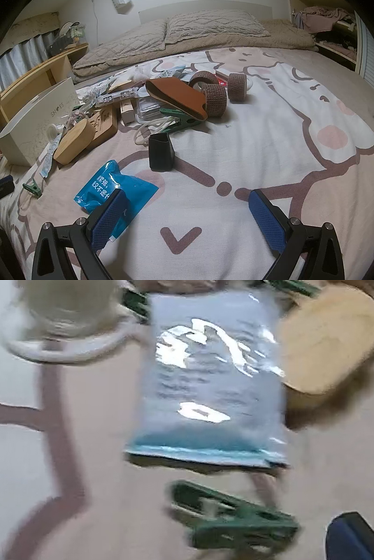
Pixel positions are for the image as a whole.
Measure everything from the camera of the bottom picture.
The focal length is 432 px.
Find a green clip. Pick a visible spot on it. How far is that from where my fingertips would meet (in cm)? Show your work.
Where the fingertips would meet: pixel (147, 509), depth ~ 13.1 cm
Green clip: pixel (233, 524), depth ~ 14.7 cm
Forward = object depth - fingertip depth = 14.7 - 13.1 = 1.6 cm
Right of the fingertips ~ 3.1 cm
Down from the fingertips ~ 1.0 cm
Distance = sqrt(forward**2 + right**2 + down**2) = sqrt(1.6**2 + 3.1**2 + 1.0**2) = 3.6 cm
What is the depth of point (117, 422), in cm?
19.0
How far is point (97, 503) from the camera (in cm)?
16.1
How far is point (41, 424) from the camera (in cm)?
18.4
